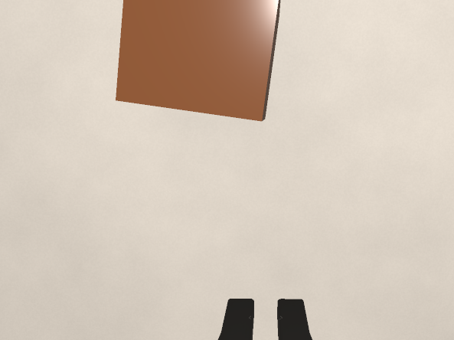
- To grab the block at (197, 32), do I steer left or right?
[A] left
[B] right
- [A] left
- Give me the in-plane correction for aiming the gripper at pixel (134, 252).
[A] right by 5.5 centimetres / up by 1.3 centimetres
[B] left by 5.5 centimetres / up by 1.3 centimetres
- [B] left by 5.5 centimetres / up by 1.3 centimetres
- vertical offset, wrist-cam image, gripper line to the block at (197, 32)
[A] up by 9.1 centimetres
[B] down by 9.1 centimetres
- [A] up by 9.1 centimetres
- Find the depth of the block at (197, 32).
[A] 7.8 centimetres
[B] 0.9 centimetres
[C] 3.8 centimetres
[D] 1.9 centimetres
- [A] 7.8 centimetres
